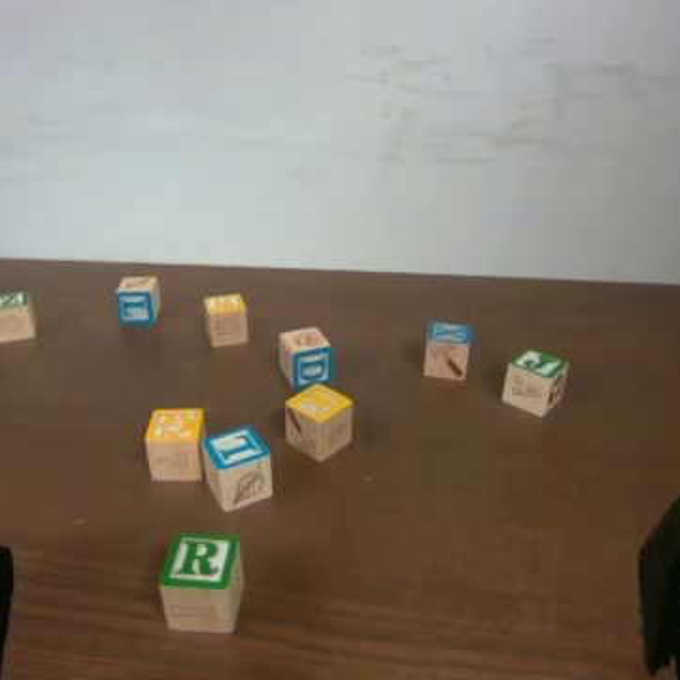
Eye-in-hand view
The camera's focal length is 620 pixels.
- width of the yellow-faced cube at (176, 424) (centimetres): 3.1
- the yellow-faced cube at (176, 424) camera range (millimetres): 359
